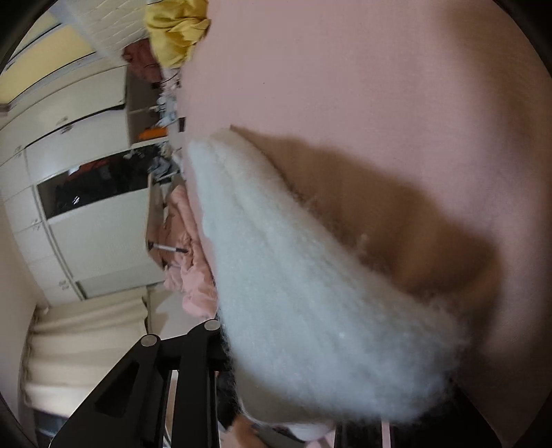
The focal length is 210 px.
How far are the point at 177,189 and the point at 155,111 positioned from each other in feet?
2.422

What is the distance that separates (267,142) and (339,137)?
0.206ft

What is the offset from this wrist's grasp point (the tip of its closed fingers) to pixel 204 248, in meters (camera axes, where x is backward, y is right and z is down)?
(-0.823, -0.331, 0.050)

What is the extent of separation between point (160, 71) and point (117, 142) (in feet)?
2.186

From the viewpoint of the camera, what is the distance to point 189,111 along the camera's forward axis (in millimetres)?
509

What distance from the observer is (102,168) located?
1.196 metres

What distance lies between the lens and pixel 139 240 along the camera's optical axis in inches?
60.43

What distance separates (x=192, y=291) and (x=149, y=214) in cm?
60.7

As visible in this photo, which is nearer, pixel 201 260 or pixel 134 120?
pixel 201 260

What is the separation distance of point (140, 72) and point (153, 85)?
63.9cm

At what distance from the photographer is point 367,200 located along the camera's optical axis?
63mm

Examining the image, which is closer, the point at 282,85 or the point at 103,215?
the point at 282,85

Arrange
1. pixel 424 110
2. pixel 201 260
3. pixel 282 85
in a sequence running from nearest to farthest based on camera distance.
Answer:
pixel 424 110 < pixel 282 85 < pixel 201 260

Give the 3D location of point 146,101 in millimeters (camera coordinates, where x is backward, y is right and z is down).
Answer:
(-1215, -1011, -1021)

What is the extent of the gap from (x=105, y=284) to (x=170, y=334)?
0.861m

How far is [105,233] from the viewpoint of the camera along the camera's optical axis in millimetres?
1353

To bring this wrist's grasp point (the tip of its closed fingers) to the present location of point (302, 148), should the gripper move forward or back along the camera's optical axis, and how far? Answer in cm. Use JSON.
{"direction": "back", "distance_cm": 4.0}

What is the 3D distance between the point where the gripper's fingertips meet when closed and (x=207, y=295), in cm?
72.9

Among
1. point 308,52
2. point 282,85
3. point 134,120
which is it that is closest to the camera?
point 308,52

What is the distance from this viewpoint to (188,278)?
86.4 cm

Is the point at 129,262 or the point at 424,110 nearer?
the point at 424,110

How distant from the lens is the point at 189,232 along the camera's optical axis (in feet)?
3.716

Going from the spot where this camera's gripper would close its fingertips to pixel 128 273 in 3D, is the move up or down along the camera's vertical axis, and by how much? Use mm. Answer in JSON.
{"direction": "down", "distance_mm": 362}

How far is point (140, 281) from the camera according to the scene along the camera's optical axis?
169.7 cm

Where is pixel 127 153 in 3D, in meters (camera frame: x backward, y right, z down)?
(-1.283, -1.157, -0.607)

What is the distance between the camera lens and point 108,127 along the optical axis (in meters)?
1.015

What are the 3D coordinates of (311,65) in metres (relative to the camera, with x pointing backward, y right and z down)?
(-0.063, 0.015, -0.064)
